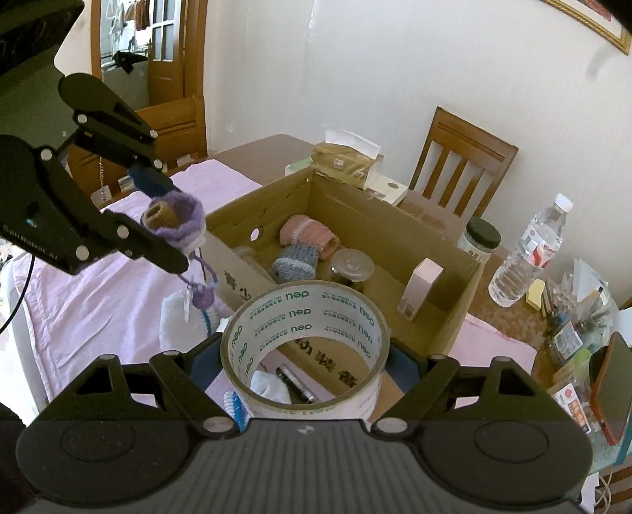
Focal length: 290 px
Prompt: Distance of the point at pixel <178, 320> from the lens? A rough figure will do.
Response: 0.29 metres

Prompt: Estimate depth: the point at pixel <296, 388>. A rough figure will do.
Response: 0.27 metres

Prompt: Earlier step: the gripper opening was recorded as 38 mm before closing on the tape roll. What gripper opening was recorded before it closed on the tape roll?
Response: The recorded gripper opening was 38 mm.

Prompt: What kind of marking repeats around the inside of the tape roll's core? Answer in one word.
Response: Lettering

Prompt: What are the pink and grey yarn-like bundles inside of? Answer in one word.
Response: Box

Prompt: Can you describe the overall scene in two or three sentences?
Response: A dark gripper in the foreground holds a roll of tape in front of an open cardboard box on a table. The box holds a few small items, including knitted or yarn-like bundles, and another dark gripper at the left holds something purple and fuzzy. Wooden chairs, a plastic bottle and assorted clutter are around the table, with a pale wall behind.

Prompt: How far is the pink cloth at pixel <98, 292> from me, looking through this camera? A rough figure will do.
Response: 0.34 metres

